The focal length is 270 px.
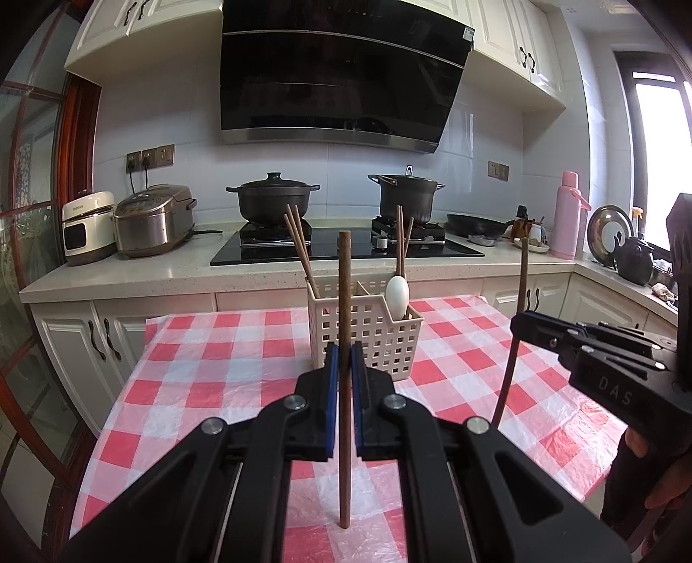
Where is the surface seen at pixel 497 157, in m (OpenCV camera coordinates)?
(0.875, -0.733, 1.226)

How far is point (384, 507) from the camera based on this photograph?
0.192m

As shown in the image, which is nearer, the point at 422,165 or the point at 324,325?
the point at 324,325

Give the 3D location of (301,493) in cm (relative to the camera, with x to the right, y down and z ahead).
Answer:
(-4.4, 21.0, 20.7)

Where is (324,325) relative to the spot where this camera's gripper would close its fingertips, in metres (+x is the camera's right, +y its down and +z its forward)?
(-0.025, 0.013, 0.188)

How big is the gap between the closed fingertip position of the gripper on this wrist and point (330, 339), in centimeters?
19.6

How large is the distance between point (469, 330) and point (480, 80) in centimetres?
126.3

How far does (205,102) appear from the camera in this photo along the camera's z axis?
2.687 feet

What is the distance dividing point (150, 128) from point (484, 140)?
1672 mm

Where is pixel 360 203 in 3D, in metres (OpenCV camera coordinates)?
(0.067, -0.364, 1.157)

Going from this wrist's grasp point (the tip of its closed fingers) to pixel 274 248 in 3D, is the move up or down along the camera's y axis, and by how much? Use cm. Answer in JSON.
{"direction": "up", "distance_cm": 13.9}

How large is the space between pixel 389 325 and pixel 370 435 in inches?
10.78

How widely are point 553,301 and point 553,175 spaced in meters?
0.758

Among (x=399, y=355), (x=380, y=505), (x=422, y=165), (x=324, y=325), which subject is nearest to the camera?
(x=380, y=505)

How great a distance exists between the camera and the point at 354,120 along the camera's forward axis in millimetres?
893

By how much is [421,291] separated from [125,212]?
901mm

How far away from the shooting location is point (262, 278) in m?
0.552

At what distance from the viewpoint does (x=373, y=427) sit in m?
0.071

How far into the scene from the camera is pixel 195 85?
30.28 inches

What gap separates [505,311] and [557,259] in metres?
0.378

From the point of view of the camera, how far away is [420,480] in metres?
0.047

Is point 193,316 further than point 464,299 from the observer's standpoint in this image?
No

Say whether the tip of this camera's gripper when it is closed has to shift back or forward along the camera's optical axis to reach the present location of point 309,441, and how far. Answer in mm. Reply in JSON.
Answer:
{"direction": "back", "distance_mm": 64}

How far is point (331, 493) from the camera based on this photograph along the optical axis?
209 mm

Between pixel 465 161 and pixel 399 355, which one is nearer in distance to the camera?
pixel 399 355

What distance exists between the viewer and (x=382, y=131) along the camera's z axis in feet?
3.112

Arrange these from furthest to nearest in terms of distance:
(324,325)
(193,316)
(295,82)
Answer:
1. (295,82)
2. (193,316)
3. (324,325)
